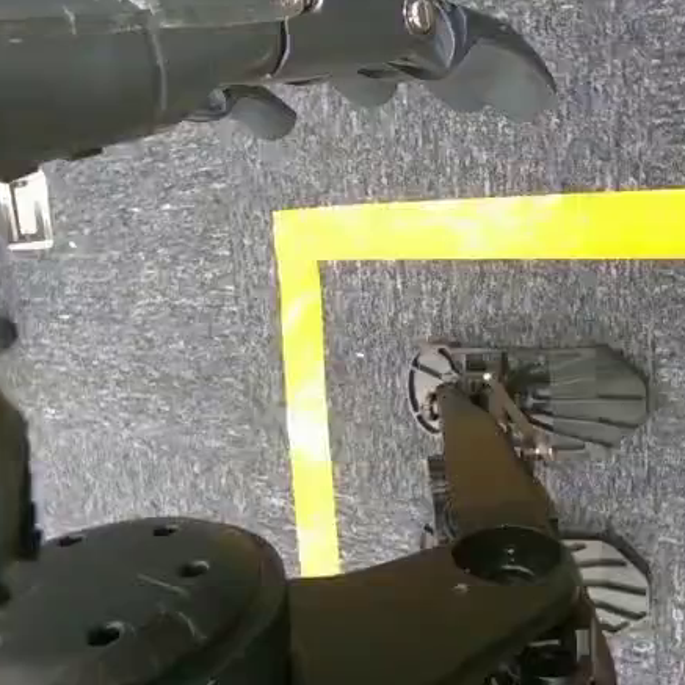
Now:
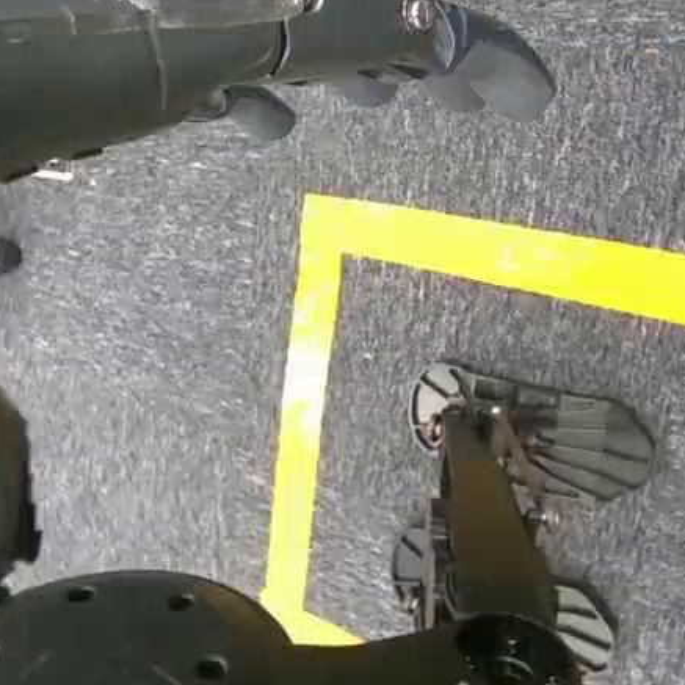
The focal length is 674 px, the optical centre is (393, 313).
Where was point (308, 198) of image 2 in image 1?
[276, 215]
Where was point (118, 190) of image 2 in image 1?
[97, 247]
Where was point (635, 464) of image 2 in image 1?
[632, 404]
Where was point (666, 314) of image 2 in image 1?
[632, 252]
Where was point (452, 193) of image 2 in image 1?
[409, 181]
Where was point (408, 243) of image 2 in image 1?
[377, 238]
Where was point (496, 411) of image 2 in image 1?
[487, 377]
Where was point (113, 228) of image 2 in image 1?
[99, 284]
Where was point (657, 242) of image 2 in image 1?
[609, 184]
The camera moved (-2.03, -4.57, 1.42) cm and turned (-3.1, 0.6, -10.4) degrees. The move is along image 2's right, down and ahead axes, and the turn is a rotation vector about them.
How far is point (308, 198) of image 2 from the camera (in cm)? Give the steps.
In image 1: (276, 215)
Lens distortion: small
Corrected for the turn = (276, 215) rotated by (3.1, -0.6, 10.4) degrees = (291, 157)
Shift in y = 157 - 198 = -41 px
Pixels from centre = 157 - 313 = -156 px
Depth = (focal length * move down - pixels from centre * move ahead) / shift = (674 * (-4.57) - (-156) * 1.42) / (-41) = (-3080.18 - (-221.52)) / (-41) = -2858.66 / (-41) = 69.7 cm
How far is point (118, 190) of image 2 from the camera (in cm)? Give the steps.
In image 1: (97, 247)
Lens distortion: small
Corrected for the turn = (97, 247) rotated by (3.1, -0.6, 10.4) degrees = (106, 156)
Shift in y = 156 - 190 = -34 px
Pixels from centre = 156 - 313 = -157 px
Depth = (focal length * move down - pixels from centre * move ahead) / shift = (674 * (-4.57) - (-157) * 1.42) / (-34) = (-3080.18 - (-222.94)) / (-34) = -2857.24 / (-34) = 84.0 cm
